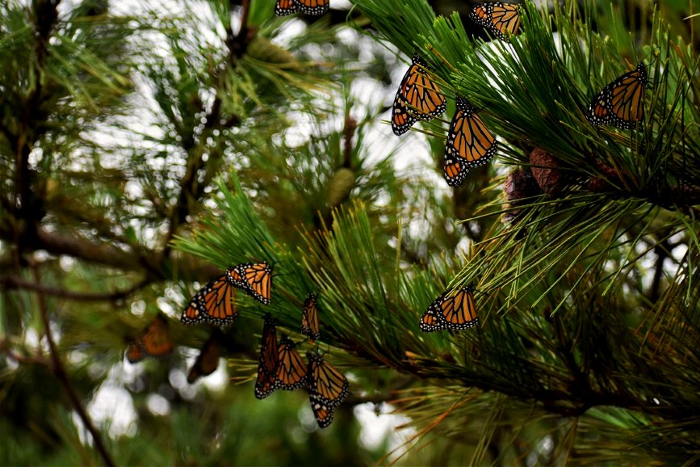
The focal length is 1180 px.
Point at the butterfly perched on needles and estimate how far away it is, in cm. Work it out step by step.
Position in the image: (466, 143)
Edge pixels: (459, 184), (471, 106)
Apparent size = √((471 - 459)² + (184 - 106)²) = 79 px
True size ≈ 5.3 cm
Depth = focal length · true size / apparent size = 1180 · 5.3 / 79 = 79.2 cm
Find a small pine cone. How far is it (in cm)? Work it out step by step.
Position in the image: (517, 192)
Edge pixels: (505, 222), (528, 169)
Apparent size = √((528 - 505)² + (222 - 169)²) = 58 px
True size ≈ 4.1 cm
Depth = focal length · true size / apparent size = 1180 · 4.1 / 58 = 83.4 cm
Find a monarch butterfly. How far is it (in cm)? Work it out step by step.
Position in the image: (267, 359)
Edge pixels: (264, 397), (270, 315)
Apparent size = √((270 - 264)² + (397 - 315)²) = 82 px
True size ≈ 6.4 cm
Depth = focal length · true size / apparent size = 1180 · 6.4 / 82 = 92.1 cm
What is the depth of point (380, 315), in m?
0.921
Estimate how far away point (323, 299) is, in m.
0.913
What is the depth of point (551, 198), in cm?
81.4
